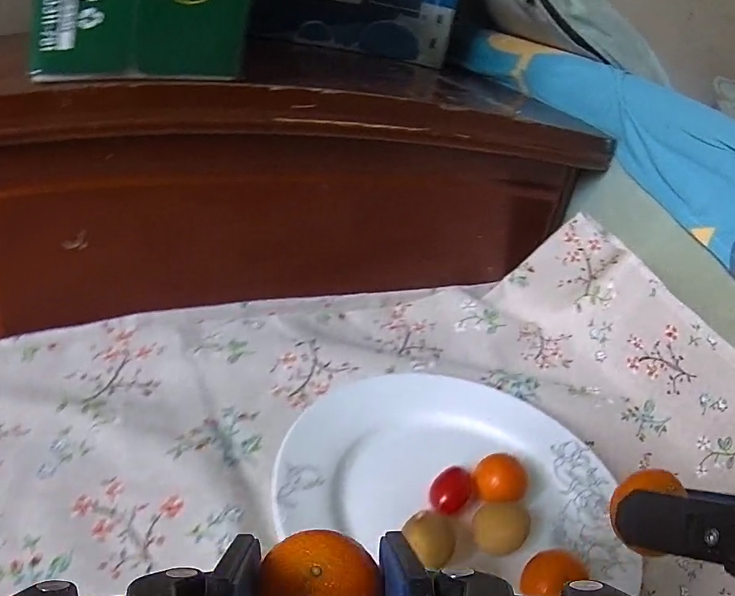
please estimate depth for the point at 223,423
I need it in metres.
0.317 metres
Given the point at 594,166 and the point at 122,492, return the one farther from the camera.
The point at 594,166
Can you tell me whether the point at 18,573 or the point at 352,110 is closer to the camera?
The point at 18,573
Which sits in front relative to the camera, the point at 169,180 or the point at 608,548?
The point at 608,548
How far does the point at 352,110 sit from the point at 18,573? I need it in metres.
0.302 metres
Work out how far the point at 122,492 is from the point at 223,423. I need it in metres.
0.073 metres
